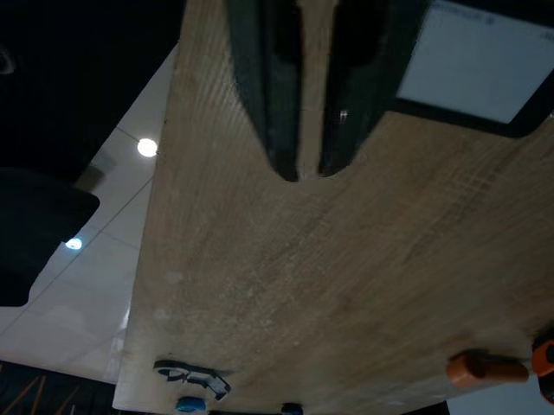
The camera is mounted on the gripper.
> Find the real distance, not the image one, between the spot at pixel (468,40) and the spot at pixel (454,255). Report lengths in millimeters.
Roughly 214 mm.
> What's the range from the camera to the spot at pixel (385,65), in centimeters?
Around 6.6 cm.
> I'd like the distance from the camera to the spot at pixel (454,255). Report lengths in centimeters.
32.8 cm.
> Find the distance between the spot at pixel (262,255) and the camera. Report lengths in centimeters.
Depth: 33.8 cm.
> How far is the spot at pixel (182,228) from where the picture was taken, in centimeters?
I'd estimate 30.8 cm.
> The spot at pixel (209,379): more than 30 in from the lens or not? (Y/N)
N
